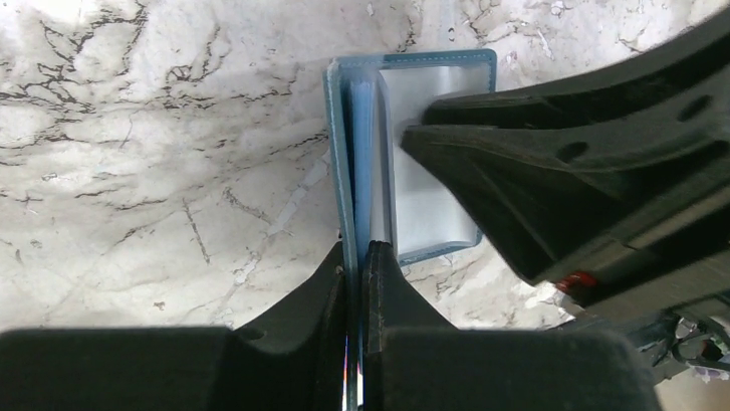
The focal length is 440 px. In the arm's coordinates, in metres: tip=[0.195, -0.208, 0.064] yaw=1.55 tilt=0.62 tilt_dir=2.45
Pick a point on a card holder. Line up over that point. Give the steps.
Card holder: at (338, 131)
Spot straight below the gripper: (313, 194)
Error right in the picture ≈ -0.011 m (as if seen from straight overhead; perspective puts the point's pixel right of the landing spot)
Error up in the picture ≈ 0.047 m
Picture right, in the arm's axes = (cos(yaw), sin(yaw)) = (cos(1.55), sin(1.55)) = (0.021, 1.000)
Picture up, in the arm's axes = (-sin(yaw), cos(yaw)) = (-1.000, 0.021)
Move = error right · picture right + error up · picture up = -0.011 · (0.021, 1.000) + 0.047 · (-1.000, 0.021) = (-0.047, -0.010) m
Goal = tip + move = (0.195, -0.208) + (-0.047, -0.010) = (0.148, -0.218) m
Distance to move = √((-0.047)² + (-0.010)²) = 0.048 m
Lined up to begin with (within 0.02 m)? 0.048 ≥ 0.02, so no
